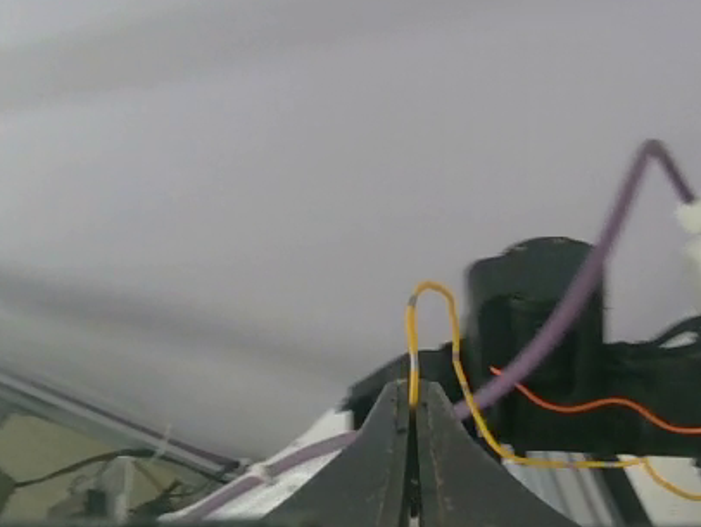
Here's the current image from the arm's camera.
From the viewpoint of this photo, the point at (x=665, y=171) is 652 millimetres away.
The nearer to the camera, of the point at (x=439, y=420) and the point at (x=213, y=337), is the point at (x=439, y=420).
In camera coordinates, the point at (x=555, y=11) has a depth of 580 millimetres.
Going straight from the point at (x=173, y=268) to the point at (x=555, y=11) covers 429 millimetres.
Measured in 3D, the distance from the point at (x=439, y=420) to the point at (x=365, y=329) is 620 millimetres.
